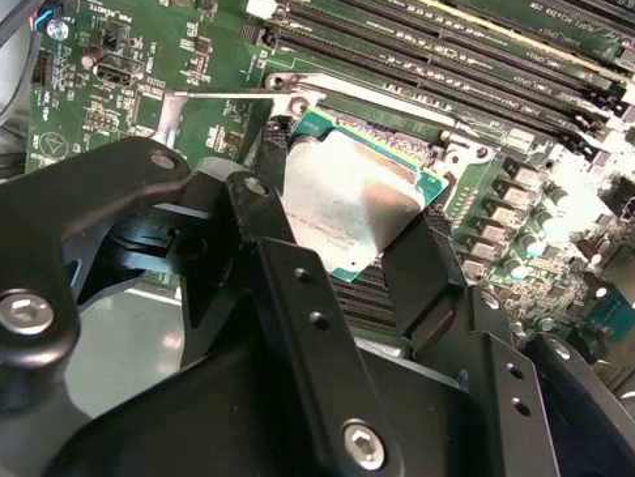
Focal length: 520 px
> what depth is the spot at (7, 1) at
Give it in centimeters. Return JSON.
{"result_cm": 20.3}
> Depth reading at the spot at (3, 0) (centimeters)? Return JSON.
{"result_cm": 20.2}
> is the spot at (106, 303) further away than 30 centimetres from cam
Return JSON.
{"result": false}
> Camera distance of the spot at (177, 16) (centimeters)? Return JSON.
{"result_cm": 19.5}
